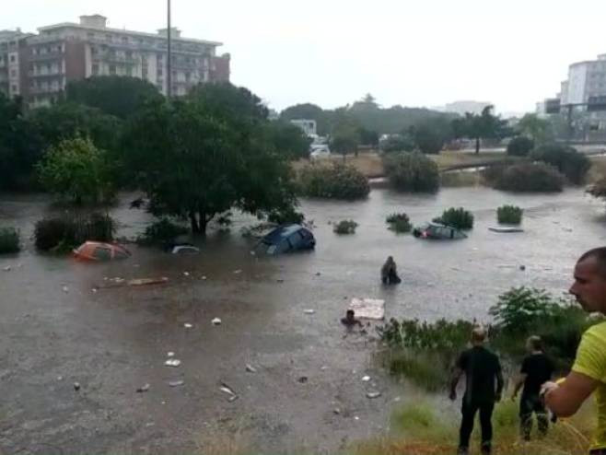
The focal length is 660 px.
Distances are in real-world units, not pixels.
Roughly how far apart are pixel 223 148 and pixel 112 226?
4964 mm

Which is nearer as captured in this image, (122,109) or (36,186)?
(36,186)

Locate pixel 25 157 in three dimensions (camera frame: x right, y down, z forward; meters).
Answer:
(-17.47, -4.38, 41.44)

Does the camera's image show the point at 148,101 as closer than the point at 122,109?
Yes

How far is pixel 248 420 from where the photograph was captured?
8773 mm

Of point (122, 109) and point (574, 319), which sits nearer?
point (574, 319)

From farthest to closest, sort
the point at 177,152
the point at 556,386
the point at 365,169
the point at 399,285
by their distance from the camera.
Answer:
the point at 365,169
the point at 177,152
the point at 399,285
the point at 556,386

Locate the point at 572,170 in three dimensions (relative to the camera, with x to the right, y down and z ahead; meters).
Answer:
(22.11, -4.65, 54.06)

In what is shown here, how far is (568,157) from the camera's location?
54125 millimetres

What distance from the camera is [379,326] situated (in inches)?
524

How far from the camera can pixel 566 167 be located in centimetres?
5412

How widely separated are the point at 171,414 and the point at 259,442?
158cm

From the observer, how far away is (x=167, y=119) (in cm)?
2430

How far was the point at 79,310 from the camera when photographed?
47.8 feet

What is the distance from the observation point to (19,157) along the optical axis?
4131 cm

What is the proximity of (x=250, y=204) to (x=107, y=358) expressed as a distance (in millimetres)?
14687

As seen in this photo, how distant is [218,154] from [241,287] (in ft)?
26.9

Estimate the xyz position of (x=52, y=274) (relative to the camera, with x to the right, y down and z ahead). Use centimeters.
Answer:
(-702, 133, 1850)

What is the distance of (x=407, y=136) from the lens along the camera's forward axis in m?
67.8

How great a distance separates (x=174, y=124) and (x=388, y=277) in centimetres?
1064

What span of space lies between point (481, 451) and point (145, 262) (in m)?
15.6

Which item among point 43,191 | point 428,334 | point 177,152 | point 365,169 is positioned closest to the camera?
point 428,334

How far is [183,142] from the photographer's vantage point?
951 inches
